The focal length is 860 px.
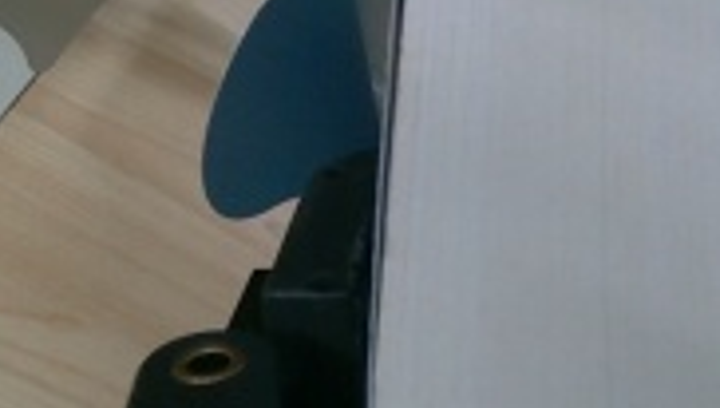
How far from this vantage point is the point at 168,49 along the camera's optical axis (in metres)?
0.349

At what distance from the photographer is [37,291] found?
32.2 centimetres

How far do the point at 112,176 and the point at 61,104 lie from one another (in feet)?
0.124

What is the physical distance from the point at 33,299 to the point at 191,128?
82mm

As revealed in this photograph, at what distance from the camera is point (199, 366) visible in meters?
0.075

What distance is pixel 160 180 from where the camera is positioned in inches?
13.06

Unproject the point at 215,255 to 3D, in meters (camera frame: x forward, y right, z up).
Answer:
(0.321, -0.051, -0.018)

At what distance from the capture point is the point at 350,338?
77 millimetres

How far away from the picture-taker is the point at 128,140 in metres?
0.338

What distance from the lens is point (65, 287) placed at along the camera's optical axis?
32.1 centimetres

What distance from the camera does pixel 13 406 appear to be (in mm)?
310

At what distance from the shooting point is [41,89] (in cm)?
34.7

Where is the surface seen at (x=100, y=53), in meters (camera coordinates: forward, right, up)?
(0.351, -0.102, 0.060)

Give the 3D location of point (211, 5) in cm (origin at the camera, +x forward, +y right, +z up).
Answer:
(35.4, -5.9, 8.1)
